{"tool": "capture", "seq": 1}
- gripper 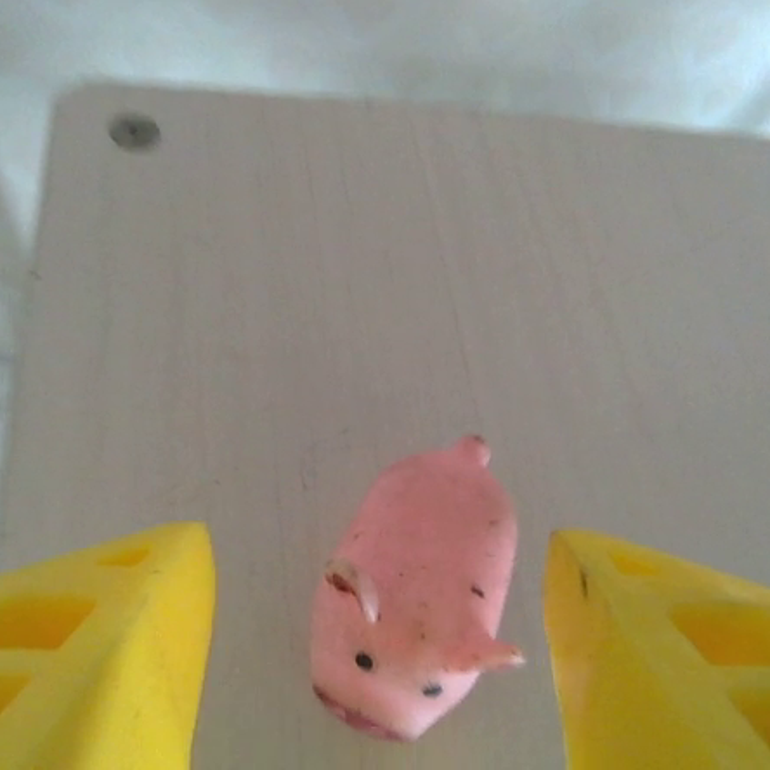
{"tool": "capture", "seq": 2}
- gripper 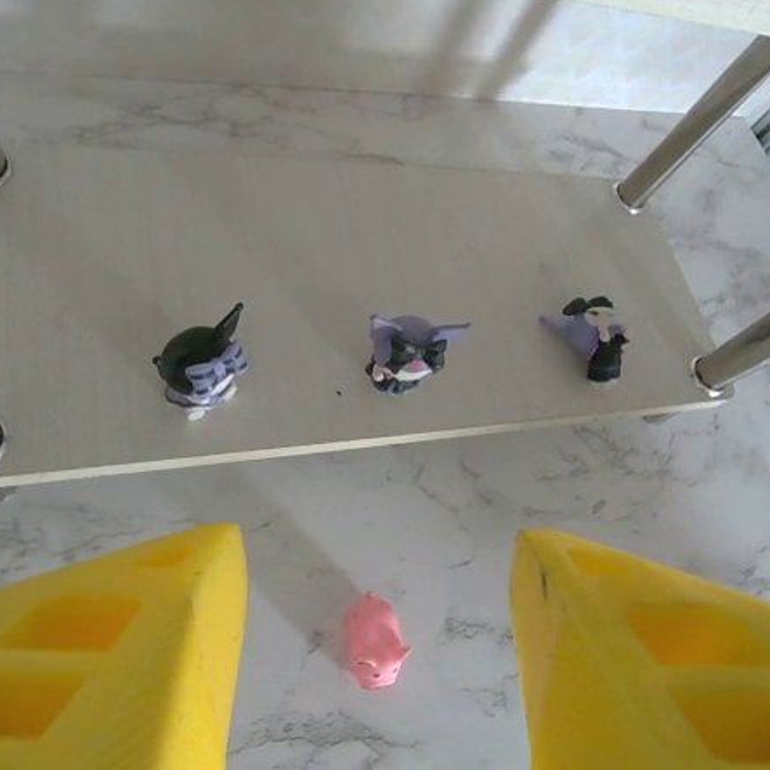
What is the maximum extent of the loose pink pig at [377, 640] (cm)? 4.7 cm.
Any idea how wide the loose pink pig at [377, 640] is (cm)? 3.2 cm.
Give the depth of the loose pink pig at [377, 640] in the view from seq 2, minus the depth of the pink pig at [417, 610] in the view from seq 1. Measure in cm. 26.3 cm.
